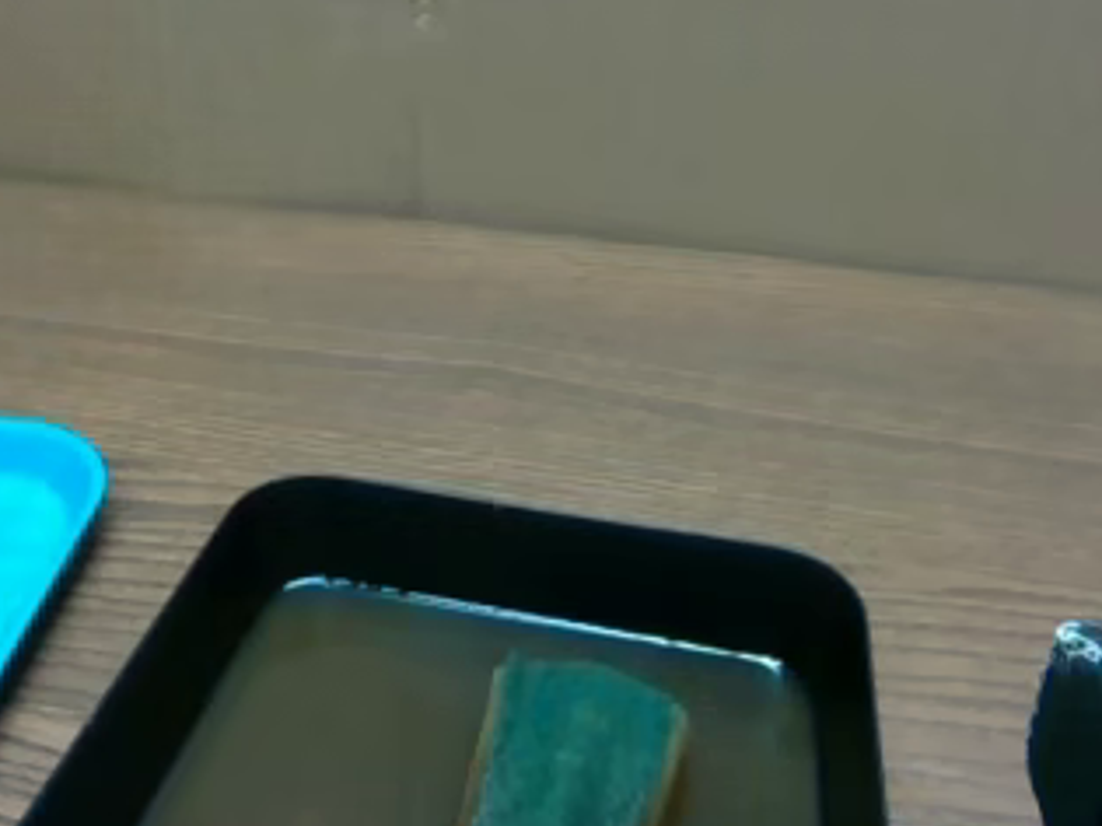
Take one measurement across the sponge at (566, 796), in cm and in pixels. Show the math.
True size ≈ 4.6 cm
Edge pixels: (477, 769), (657, 825)
Apparent size = √((657 − 477)² + (825 − 769)²) = 189 px
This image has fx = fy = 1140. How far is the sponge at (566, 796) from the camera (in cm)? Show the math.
Depth = focal length × true size / apparent size = 1140 × 4.6 / 189 = 27.7 cm
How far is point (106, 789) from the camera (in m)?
0.275
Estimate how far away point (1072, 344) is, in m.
0.543
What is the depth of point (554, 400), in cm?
48.4
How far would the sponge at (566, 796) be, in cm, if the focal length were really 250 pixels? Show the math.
Depth = focal length × true size / apparent size = 250 × 4.6 / 189 = 6.1 cm
